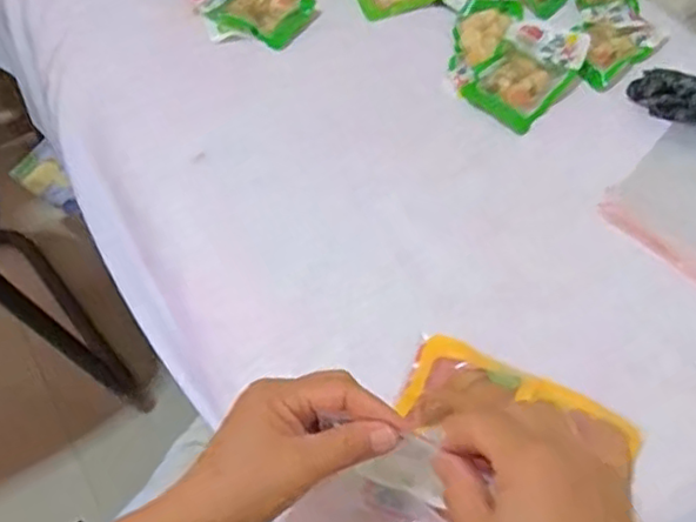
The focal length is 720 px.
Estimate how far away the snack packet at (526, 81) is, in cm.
67.9
